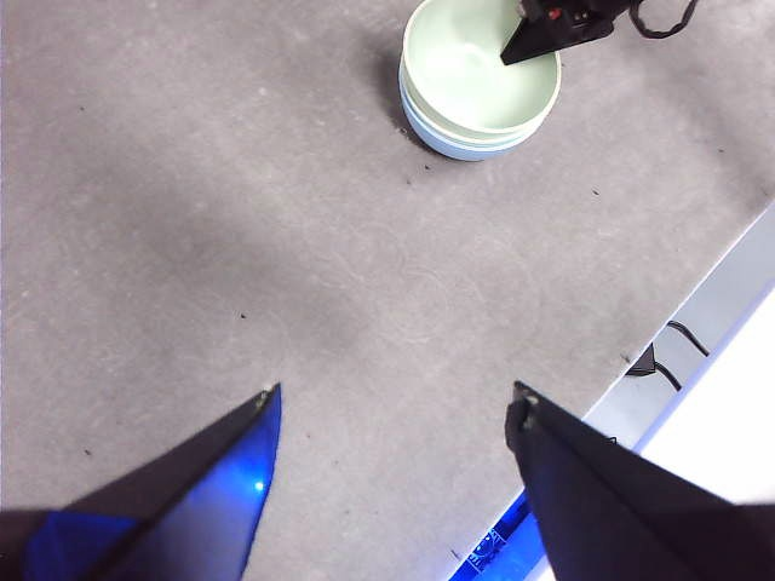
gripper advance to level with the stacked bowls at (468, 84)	17 in.
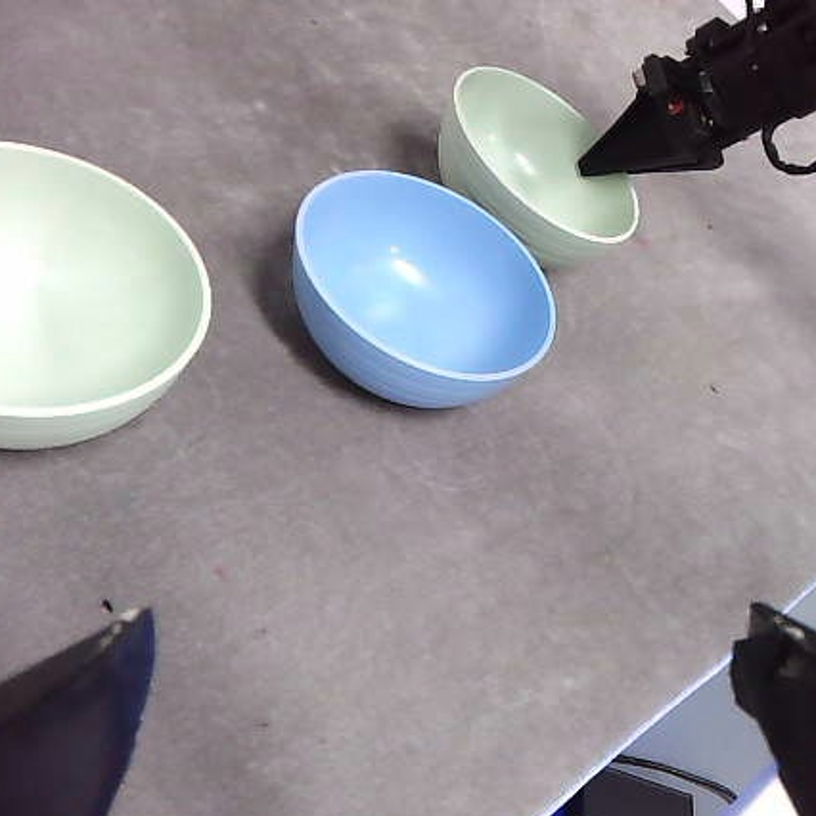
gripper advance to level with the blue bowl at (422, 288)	15 in.
